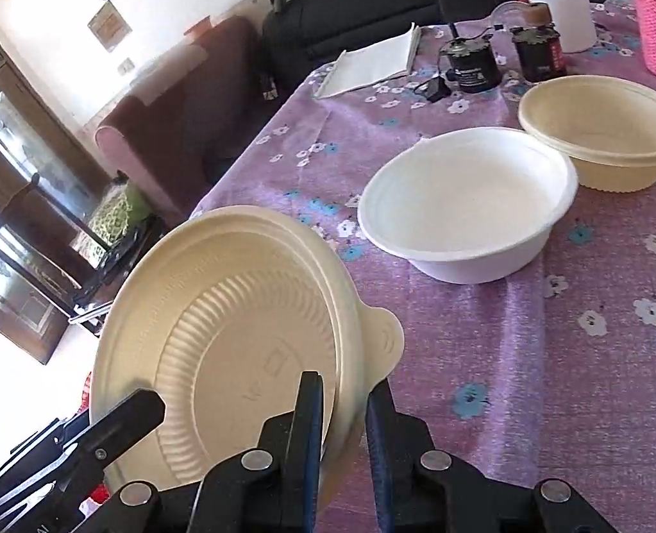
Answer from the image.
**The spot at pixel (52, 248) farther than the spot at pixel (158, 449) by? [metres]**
1.195

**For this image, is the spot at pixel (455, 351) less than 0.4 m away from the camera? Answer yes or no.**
yes

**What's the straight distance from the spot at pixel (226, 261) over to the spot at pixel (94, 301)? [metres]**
1.489

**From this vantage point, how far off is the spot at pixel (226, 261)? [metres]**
0.177

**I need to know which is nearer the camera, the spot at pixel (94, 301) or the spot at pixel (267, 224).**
spot at pixel (267, 224)

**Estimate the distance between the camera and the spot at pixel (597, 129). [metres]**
0.275

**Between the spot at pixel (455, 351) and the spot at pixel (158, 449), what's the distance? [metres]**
0.181

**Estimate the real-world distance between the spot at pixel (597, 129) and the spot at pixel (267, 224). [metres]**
0.308

